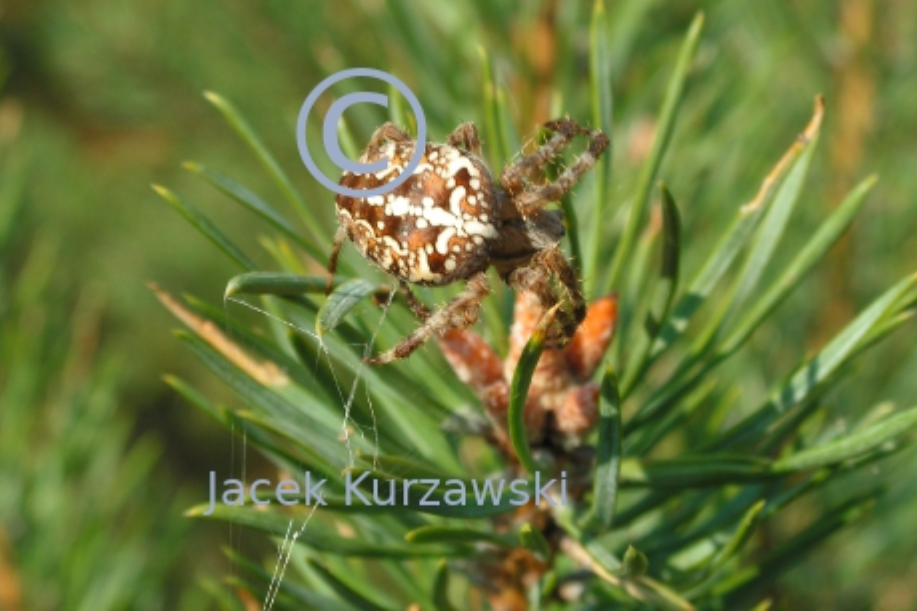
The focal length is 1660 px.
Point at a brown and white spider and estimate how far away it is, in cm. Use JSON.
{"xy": [466, 226], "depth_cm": 11.1}
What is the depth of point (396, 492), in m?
0.11
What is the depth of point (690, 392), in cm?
12.6
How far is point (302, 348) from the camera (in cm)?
11.6
